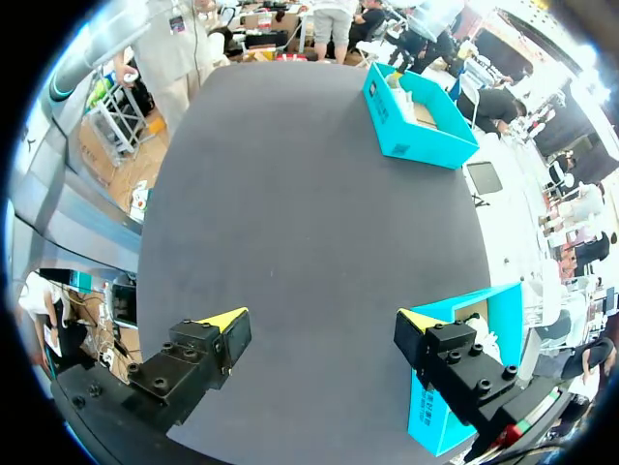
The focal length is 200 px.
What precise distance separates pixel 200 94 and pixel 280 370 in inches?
35.98

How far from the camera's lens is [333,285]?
15.95 inches

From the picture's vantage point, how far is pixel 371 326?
15.36 inches

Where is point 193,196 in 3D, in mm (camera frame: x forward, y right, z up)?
(411, -312, 102)

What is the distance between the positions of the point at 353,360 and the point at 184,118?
33.55 inches

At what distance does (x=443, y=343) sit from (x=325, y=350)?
352mm

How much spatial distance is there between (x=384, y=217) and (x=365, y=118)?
35.3 centimetres

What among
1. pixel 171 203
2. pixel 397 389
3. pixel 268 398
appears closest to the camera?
pixel 268 398

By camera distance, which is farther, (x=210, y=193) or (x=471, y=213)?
(x=471, y=213)

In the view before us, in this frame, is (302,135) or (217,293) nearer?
(217,293)

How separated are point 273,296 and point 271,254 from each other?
8.6 centimetres

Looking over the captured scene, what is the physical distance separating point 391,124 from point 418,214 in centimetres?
25.2

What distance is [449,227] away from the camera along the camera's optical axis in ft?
1.63

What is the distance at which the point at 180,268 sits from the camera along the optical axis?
1.180ft

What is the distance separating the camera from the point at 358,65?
1780 mm

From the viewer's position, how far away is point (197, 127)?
1.550 ft

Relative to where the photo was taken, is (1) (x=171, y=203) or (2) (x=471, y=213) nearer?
(1) (x=171, y=203)

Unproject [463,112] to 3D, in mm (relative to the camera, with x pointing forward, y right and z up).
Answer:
(1401, 1420, 1272)

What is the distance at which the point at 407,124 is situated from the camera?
0.40 meters

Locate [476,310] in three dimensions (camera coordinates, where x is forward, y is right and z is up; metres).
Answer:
(0.429, 0.431, -0.203)

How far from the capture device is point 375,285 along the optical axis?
16.45 inches

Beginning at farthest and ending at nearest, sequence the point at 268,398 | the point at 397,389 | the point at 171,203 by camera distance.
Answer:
1. the point at 171,203
2. the point at 397,389
3. the point at 268,398

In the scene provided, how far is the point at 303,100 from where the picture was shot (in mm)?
558
